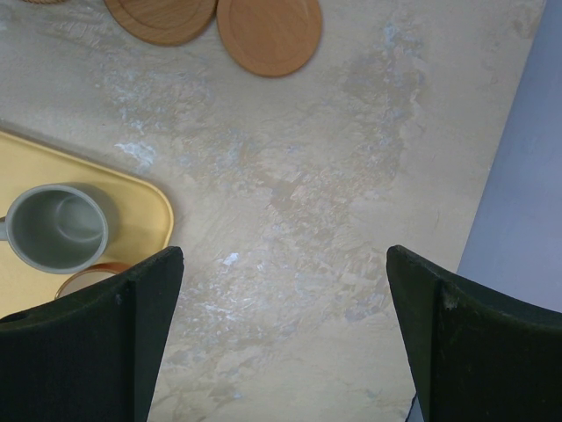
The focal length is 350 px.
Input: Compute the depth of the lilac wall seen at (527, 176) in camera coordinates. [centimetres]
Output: It's 35.7 centimetres away.
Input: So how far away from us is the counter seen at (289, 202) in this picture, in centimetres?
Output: The camera is 33.1 centimetres from the counter seen at (289, 202).
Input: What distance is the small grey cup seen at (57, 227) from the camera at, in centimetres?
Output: Its depth is about 28.3 centimetres.
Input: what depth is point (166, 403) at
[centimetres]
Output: Close to 34.6 centimetres.
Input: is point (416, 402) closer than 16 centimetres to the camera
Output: No
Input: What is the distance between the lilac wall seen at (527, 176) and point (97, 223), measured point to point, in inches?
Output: My estimate is 16.6 inches.
